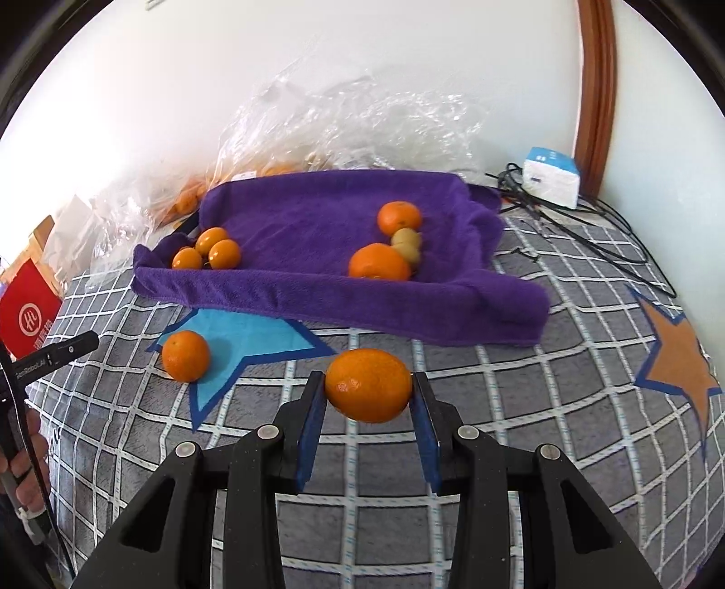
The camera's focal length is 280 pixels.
<question>How far does the surface at (523, 205) lie from the point of view of this shot? Roughly is fine.</question>
<answer>309 millimetres.</answer>
<question>Which is the more distant of the purple towel tray at pixel (317, 290) and the surface at (277, 446)?</question>
<answer>The purple towel tray at pixel (317, 290).</answer>
<question>What distance separates the surface at (437, 361) from the camera? Roughly is fine.</question>
<answer>172 millimetres.</answer>
<question>Tell me if the surface at (190, 212) is beyond 700 millimetres from the camera.</question>
<answer>No.</answer>
<question>From the camera, how far is the surface at (344, 150)? Roughly is fine.</question>
<answer>351 millimetres.</answer>
<question>Please give distance of the purple towel tray at pixel (317, 290) from the surface at (344, 150). Roughly is fine.</question>
<answer>270 millimetres.</answer>
